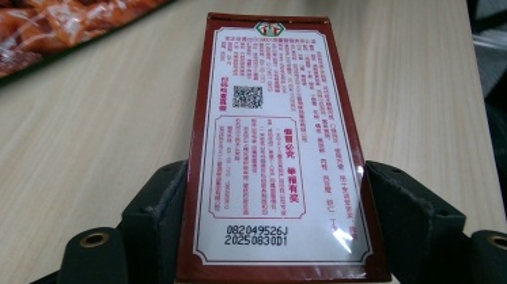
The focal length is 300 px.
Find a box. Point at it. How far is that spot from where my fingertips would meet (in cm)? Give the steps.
Where the fingertips would meet: pixel (278, 180), depth ≈ 11.2 cm
Box: pixel (280, 228), depth ≈ 7.3 cm
Ahead = object depth - fingertip depth = 7.3 - 11.2 = -3.9 cm
Right of the fingertips ≈ -0.3 cm
Down from the fingertips ≈ 1.0 cm
Straight-line distance = sqrt(ahead^2 + right^2 + down^2) = sqrt((-3.9)^2 + (-0.3)^2 + 1.0^2) = 4.0 cm
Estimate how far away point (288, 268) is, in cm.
6.9
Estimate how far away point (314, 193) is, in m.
0.079
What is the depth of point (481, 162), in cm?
14.3
